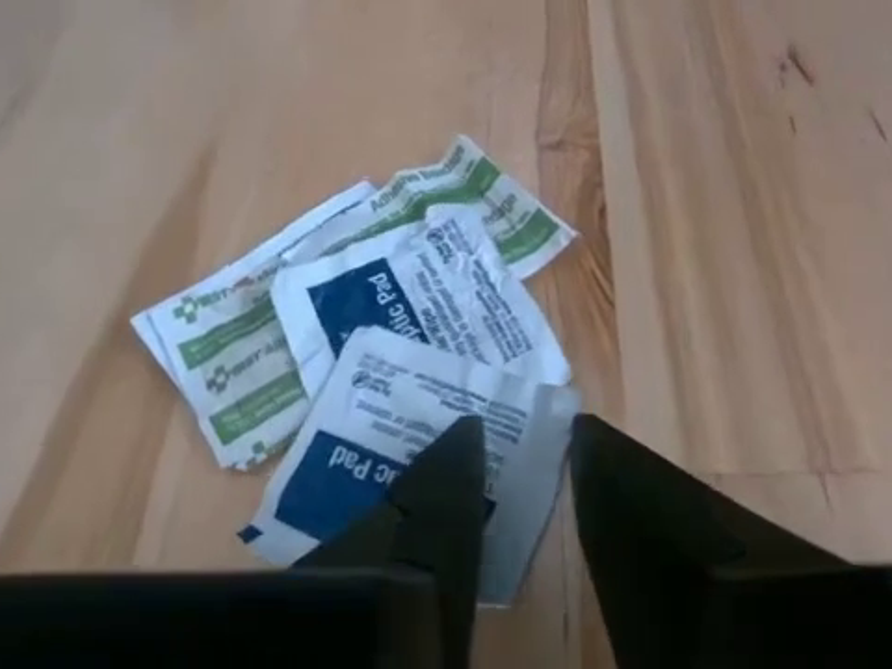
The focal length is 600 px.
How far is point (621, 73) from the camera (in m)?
0.16
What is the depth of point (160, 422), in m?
0.12
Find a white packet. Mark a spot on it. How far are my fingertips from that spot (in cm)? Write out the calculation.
Where the fingertips would meet: pixel (534, 435), depth ≈ 10.9 cm
White packet: pixel (422, 285), depth ≈ 12.7 cm
Ahead = object depth - fingertip depth = 12.7 - 10.9 = 1.8 cm
Right of the fingertips ≈ -2.2 cm
Down from the fingertips ≈ -2.8 cm
Distance = √(ahead² + right² + down²) = √(1.8² + (-2.2)² + (-2.8)²) = 4.0 cm
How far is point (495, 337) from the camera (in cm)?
12.0
